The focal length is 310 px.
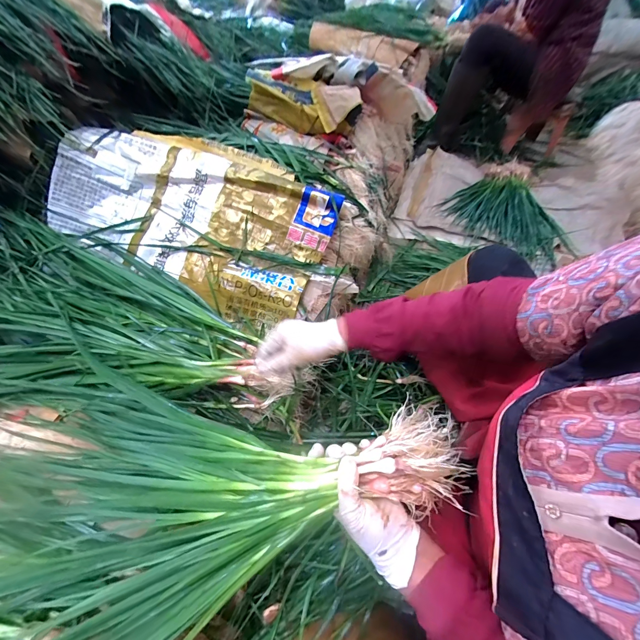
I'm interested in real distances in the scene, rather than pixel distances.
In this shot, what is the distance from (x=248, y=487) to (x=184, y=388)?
266mm

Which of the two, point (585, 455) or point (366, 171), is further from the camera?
point (366, 171)

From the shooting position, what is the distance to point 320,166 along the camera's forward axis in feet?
2.99

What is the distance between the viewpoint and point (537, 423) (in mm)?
246

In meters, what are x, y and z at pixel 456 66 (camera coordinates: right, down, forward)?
(0.558, -1.037, 1.266)

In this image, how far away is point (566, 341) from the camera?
0.27 meters

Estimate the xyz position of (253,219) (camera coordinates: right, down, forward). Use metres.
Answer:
(-0.155, -0.232, 0.715)

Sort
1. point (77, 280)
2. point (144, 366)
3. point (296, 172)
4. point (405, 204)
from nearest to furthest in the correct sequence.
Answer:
point (144, 366) → point (77, 280) → point (296, 172) → point (405, 204)

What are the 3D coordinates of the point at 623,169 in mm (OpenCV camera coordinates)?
(1407, -697, 1431)

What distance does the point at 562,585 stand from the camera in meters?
0.20

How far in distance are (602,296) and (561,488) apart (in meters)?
0.14

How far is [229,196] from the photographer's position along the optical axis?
0.72 metres

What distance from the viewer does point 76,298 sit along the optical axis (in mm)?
619

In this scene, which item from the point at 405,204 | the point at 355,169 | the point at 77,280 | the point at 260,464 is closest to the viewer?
the point at 260,464

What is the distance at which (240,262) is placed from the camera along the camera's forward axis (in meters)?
0.66

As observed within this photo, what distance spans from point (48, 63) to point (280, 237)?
19.57 inches

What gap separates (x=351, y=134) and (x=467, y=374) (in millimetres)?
750

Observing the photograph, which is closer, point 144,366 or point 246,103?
point 144,366

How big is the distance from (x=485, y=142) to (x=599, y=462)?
1842 millimetres

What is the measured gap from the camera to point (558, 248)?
3.590 ft

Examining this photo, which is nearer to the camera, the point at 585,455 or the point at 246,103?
the point at 585,455

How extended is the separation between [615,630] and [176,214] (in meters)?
0.84

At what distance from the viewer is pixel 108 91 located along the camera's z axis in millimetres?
735
